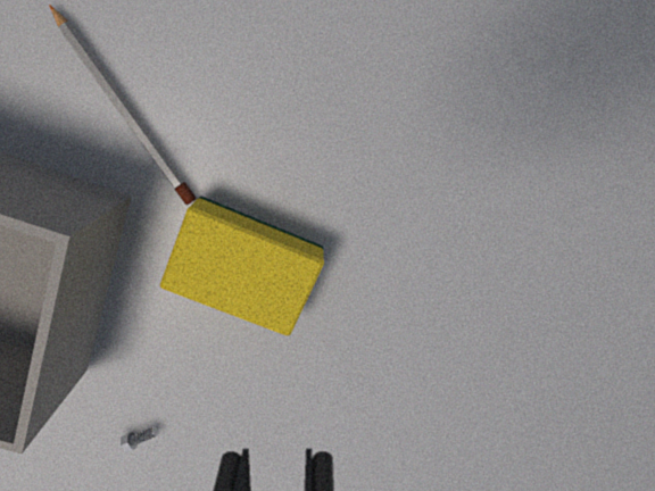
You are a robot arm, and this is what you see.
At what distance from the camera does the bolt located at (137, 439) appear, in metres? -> 0.382 metres
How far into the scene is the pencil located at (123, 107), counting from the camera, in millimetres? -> 306 millimetres
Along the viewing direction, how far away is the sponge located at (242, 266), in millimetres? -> 315 millimetres
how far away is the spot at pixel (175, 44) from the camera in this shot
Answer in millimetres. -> 302 millimetres
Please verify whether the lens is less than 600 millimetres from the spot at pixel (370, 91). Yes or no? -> yes
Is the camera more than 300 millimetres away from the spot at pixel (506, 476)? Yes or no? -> yes
